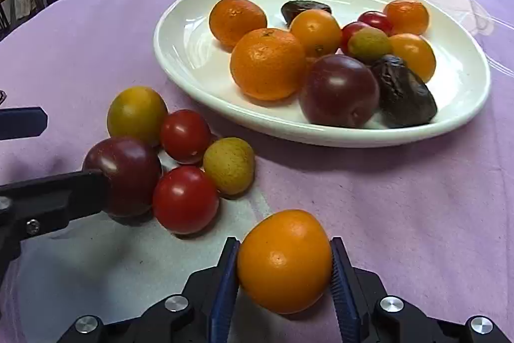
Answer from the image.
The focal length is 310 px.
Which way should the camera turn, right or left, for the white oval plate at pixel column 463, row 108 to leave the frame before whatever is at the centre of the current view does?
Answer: Left.
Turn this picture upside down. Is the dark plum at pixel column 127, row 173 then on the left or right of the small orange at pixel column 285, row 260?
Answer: Right.
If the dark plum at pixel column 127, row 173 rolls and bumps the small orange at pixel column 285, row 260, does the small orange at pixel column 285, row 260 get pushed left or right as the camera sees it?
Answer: Right.
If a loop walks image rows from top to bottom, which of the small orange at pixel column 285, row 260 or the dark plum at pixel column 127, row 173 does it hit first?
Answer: The dark plum.
